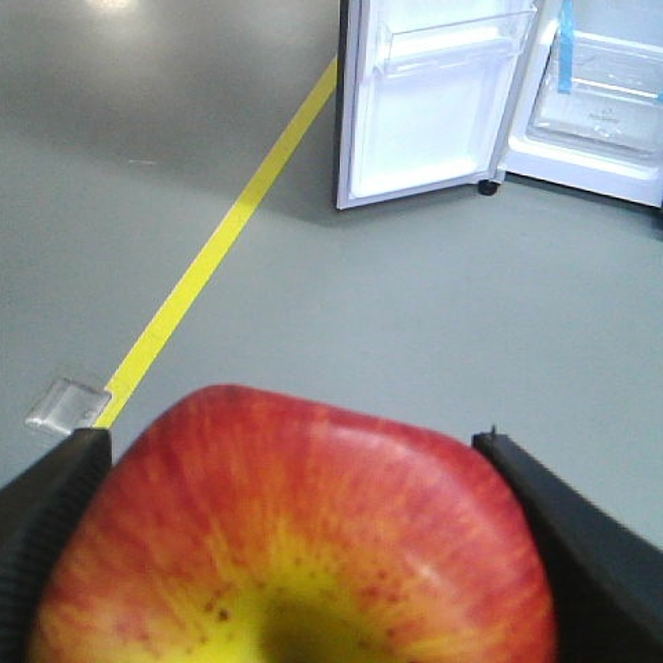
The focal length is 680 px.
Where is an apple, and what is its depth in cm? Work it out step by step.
Pixel: (270, 528)
Edge pixels: (80, 524), (525, 524)
Size in pixels = 525 - 80 = 445 px
Real size: about 5.9 cm
Distance from the camera = focal length * real size / size in pixels = 680 * 5.9 / 445 = 9.0 cm
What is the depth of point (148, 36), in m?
2.157
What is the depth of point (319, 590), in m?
0.082
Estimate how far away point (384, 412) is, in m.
1.267
